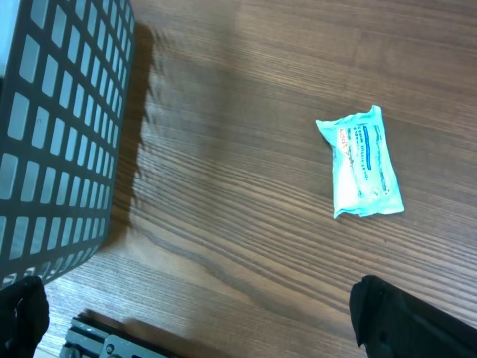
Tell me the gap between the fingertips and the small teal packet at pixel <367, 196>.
316 mm
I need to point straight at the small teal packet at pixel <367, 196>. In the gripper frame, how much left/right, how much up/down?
181 mm right; 101 mm down
